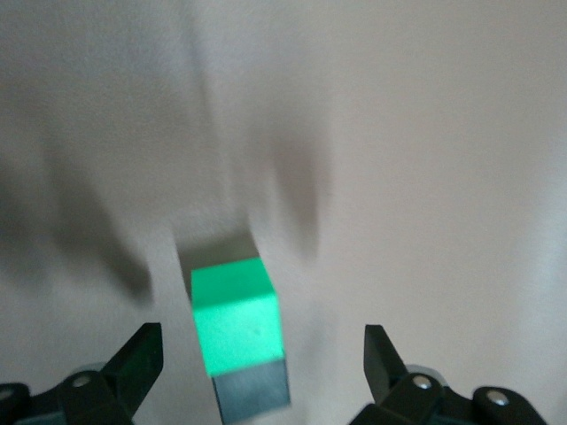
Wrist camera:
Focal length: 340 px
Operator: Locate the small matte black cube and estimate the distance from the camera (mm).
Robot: x=252, y=393, 153 millimeters
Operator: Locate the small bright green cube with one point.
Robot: x=236, y=320
